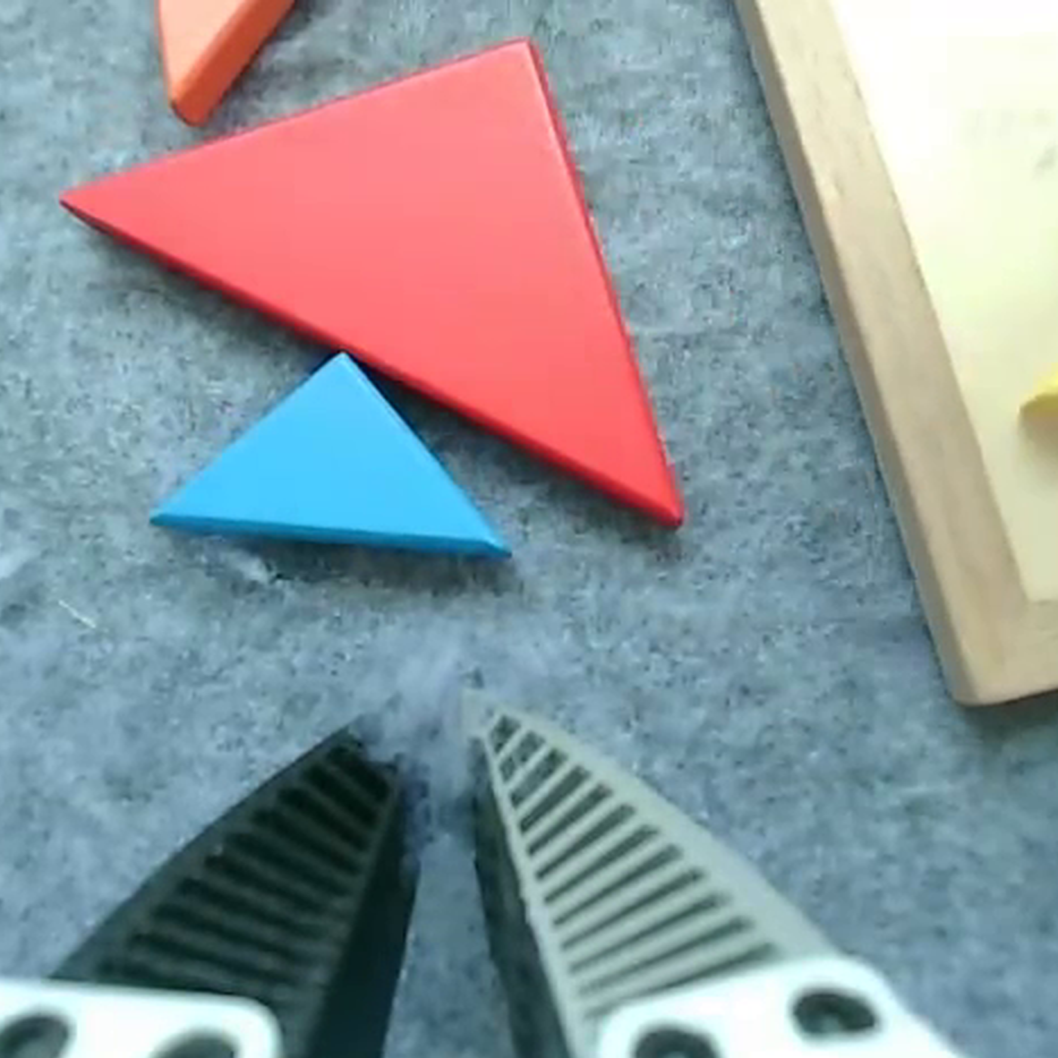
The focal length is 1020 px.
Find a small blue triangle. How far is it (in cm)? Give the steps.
Position in the image: (331, 472)
Opposite edges: (330, 541), (346, 354)
Apparent size = √((346 − 330)² + (541 − 354)²) = 188 px
Real size ≈ 2.4 cm
Depth = focal length × real size ÷ apparent size = 1020 × 2.4 ÷ 188 = 13.0 cm
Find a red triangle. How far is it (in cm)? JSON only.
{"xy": [422, 248], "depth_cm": 13.4}
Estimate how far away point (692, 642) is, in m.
0.13
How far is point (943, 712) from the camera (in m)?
0.13
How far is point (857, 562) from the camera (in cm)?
13.3
